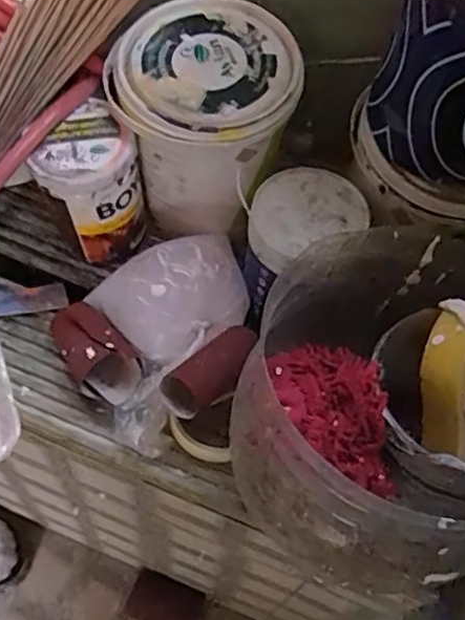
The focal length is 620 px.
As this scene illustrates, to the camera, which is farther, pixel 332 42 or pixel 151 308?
pixel 332 42

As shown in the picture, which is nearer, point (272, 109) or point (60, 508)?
point (272, 109)

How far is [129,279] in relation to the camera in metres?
0.583

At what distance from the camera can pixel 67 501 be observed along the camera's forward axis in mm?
799

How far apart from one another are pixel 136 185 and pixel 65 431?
25.6 cm

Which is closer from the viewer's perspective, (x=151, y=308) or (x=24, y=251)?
(x=151, y=308)

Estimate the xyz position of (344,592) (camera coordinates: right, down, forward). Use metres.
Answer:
(0.120, 0.302, 0.650)

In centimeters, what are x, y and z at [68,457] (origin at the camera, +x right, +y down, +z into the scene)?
(-16.6, 15.0, 61.8)

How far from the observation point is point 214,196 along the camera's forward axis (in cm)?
61.6

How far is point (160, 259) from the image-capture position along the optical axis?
1.894 feet

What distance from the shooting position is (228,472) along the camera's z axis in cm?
58.3

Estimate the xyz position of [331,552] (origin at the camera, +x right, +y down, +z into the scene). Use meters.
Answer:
(0.069, 0.171, 0.428)

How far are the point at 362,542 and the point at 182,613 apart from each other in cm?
65.3

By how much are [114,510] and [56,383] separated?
20.6 cm

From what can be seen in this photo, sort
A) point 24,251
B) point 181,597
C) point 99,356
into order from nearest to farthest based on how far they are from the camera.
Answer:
point 99,356, point 24,251, point 181,597

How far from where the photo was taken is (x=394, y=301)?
546 mm

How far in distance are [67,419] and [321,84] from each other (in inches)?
18.17

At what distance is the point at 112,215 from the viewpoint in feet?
2.043

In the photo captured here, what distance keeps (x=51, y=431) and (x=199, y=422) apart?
14.4cm

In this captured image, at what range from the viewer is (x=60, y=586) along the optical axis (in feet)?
3.217

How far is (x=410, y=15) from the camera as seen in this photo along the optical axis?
0.436 meters

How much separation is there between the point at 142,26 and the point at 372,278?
1.044ft

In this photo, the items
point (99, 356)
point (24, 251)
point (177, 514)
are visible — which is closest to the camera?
point (99, 356)
